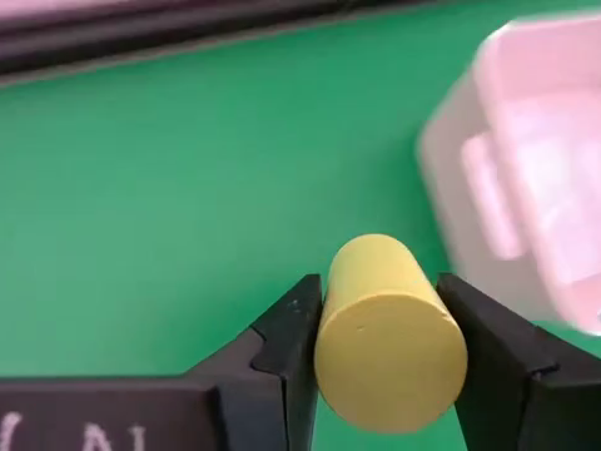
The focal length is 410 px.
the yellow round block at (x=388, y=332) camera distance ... 7 centimetres
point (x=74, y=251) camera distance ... 20 centimetres
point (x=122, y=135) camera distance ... 21 centimetres
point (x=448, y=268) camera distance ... 23 centimetres
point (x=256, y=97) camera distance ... 23 centimetres
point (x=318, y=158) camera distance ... 23 centimetres
